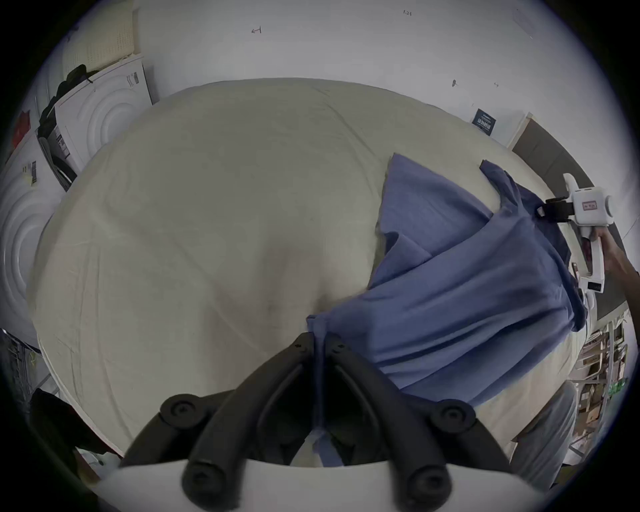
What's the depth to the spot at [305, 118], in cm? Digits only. 26.7
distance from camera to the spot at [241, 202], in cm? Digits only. 16.0
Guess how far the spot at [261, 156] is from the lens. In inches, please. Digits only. 7.8
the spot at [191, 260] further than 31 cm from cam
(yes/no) no
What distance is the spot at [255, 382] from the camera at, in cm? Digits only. 6.2
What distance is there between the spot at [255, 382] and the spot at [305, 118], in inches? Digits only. 13.9
